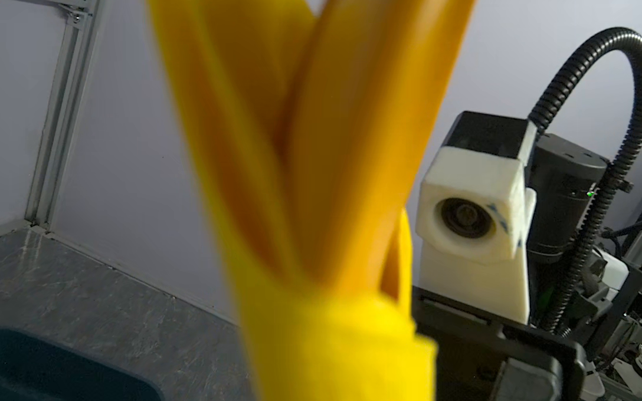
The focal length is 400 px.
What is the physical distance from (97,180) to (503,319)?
81.2 centimetres

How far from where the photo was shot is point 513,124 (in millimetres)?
135

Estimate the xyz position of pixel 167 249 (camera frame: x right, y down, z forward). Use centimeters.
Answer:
(-28.1, 8.4, 80.8)

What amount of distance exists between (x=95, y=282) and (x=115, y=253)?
0.351ft

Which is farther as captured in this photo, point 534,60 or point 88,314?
point 88,314

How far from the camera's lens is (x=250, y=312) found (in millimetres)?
63

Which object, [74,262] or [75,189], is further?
[75,189]

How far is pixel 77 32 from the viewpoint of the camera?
2.392 feet

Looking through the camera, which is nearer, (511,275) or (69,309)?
(511,275)

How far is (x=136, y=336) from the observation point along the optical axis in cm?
67.1

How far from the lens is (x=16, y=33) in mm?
655

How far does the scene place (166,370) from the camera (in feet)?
2.085

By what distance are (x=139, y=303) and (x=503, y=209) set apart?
0.728 meters

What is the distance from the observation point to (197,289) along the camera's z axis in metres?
0.814

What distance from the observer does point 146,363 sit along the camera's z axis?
63.5 cm

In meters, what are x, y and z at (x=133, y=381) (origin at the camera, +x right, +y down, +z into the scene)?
(-0.219, 0.202, 0.525)

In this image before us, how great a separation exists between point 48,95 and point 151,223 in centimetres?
26.7

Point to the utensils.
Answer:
(384, 79)
